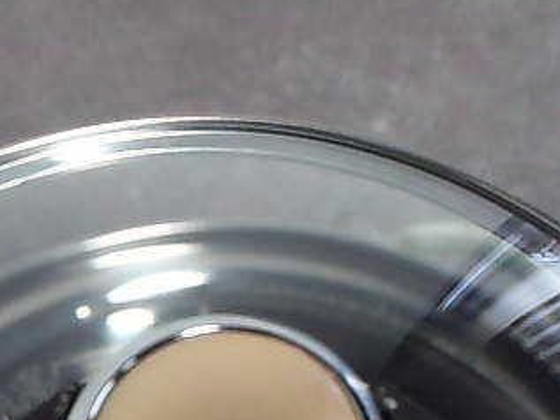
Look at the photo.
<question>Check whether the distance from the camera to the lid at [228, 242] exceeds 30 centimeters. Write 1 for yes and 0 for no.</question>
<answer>0</answer>
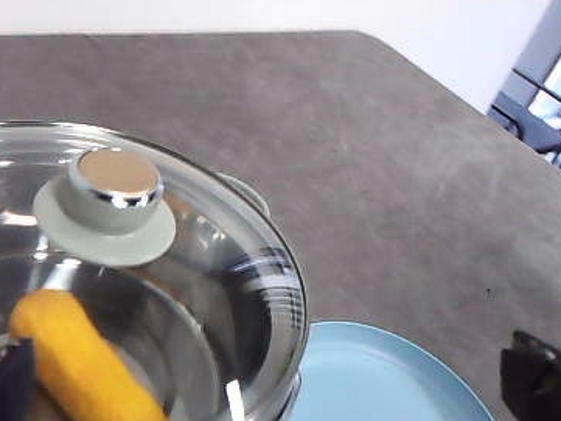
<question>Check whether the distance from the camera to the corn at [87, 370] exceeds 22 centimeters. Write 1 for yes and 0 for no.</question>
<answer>1</answer>
